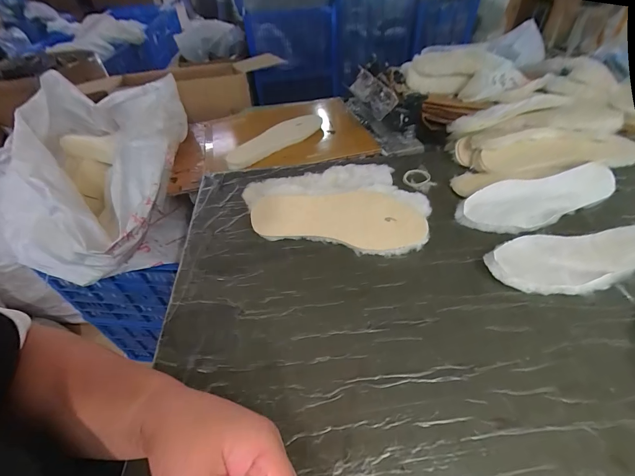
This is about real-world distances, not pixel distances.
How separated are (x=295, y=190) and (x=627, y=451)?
0.50m

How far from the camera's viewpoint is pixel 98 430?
225 mm

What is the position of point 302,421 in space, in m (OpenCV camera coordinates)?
(-0.015, 0.191, 0.315)

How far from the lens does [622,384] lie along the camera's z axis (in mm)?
330

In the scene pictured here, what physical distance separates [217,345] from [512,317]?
0.38 m

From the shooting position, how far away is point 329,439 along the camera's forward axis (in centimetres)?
30.6

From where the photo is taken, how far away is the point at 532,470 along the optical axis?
0.929 feet

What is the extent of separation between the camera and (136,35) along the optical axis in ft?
7.16

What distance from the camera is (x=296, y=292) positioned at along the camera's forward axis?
0.43 metres

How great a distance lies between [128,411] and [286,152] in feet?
1.94

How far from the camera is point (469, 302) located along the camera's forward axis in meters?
0.41

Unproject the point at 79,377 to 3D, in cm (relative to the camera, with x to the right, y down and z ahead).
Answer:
(-18.8, 11.0, 24.0)

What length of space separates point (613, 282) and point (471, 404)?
0.27m

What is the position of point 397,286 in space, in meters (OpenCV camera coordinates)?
(0.113, 0.069, 0.431)

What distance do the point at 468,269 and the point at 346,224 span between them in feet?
0.63

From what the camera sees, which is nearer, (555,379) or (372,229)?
(555,379)

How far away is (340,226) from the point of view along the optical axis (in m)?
0.47

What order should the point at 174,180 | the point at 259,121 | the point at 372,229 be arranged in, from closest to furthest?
the point at 372,229 < the point at 174,180 < the point at 259,121

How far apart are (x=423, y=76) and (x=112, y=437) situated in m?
0.90

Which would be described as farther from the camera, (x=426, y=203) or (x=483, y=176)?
(x=483, y=176)

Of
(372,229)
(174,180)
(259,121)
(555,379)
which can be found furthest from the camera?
(259,121)

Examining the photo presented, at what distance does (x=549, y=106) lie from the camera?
1.882 ft

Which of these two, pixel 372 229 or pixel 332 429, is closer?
pixel 332 429
